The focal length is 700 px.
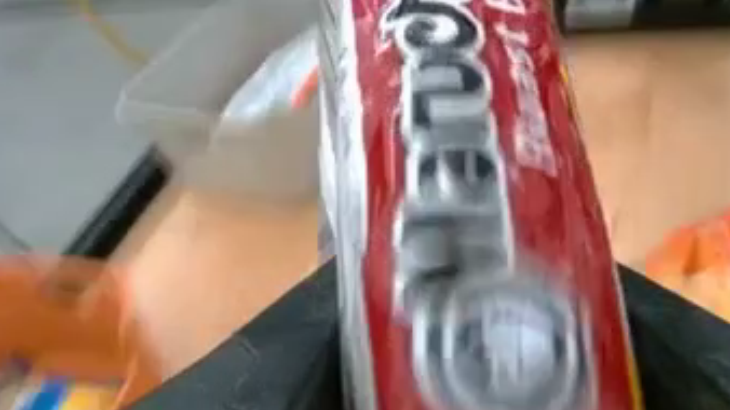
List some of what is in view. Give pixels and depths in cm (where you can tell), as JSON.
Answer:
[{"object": "red Roast Beef noodle packet", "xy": [467, 182], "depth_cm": 7.6}, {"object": "grey bin", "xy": [232, 96]}]

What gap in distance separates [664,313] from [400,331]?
0.103ft

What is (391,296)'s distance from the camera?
73mm

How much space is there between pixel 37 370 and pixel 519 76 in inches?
16.31

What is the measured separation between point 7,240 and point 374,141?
226.4 cm

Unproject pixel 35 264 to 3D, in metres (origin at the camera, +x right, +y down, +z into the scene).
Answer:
(-0.176, 0.031, 0.389)

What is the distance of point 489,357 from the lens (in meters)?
0.068

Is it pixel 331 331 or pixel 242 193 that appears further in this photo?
pixel 242 193

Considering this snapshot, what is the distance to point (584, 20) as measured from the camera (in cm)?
50.9

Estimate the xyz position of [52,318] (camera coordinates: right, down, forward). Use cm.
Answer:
(-17.5, 6.4, 40.9)

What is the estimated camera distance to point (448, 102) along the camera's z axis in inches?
3.16

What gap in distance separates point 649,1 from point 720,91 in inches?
3.90

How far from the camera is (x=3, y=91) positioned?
2.868m

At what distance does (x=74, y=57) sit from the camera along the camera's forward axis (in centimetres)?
291.7

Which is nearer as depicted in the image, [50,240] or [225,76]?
[225,76]

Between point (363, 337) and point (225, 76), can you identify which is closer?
point (363, 337)

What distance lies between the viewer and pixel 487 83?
82 mm

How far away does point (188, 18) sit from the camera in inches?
114.10
